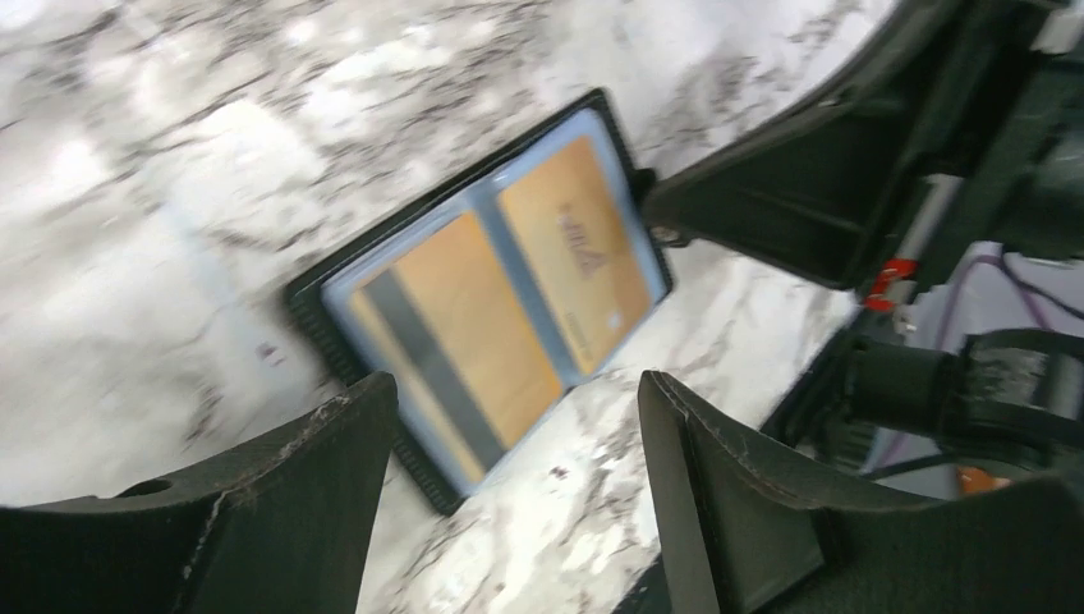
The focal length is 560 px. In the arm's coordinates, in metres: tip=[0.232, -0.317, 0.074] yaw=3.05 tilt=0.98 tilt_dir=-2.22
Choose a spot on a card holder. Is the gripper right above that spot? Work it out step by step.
Card holder: pixel (483, 299)
Spot straight below the gripper: (428, 357)
Gap right in the image ≈ 0.021 m
Gap up in the image ≈ 0.019 m
Image right, in the arm's axes = (cos(yaw), sin(yaw)) = (cos(3.05), sin(3.05)) = (-0.996, 0.091)
Image up, in the arm's axes = (-sin(yaw), cos(yaw)) = (-0.091, -0.996)
Move = gap right * image right + gap up * image up = 0.021 * (-0.996, 0.091) + 0.019 * (-0.091, -0.996) = (-0.023, -0.017) m
New position = tip + move = (0.232, -0.317) + (-0.023, -0.017) = (0.209, -0.334) m
Distance to move = sqrt((-0.023)^2 + (-0.017)^2) = 0.029 m
Lined up (within 0.02 m)? 0.029 >= 0.02, so no
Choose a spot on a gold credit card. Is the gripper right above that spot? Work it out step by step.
Gold credit card: pixel (559, 207)
Spot straight below the gripper: (428, 357)
Gap right in the image ≈ 0.055 m
Gap up in the image ≈ 0.053 m
Image right, in the arm's axes = (cos(yaw), sin(yaw)) = (cos(3.05), sin(3.05)) = (-0.996, 0.091)
Image up, in the arm's axes = (-sin(yaw), cos(yaw)) = (-0.091, -0.996)
Move = gap right * image right + gap up * image up = 0.055 * (-0.996, 0.091) + 0.053 * (-0.091, -0.996) = (-0.060, -0.048) m
New position = tip + move = (0.232, -0.317) + (-0.060, -0.048) = (0.172, -0.365) m
Distance to move = sqrt((-0.060)^2 + (-0.048)^2) = 0.077 m
Lined up (within 0.02 m)? 0.077 >= 0.02, so no
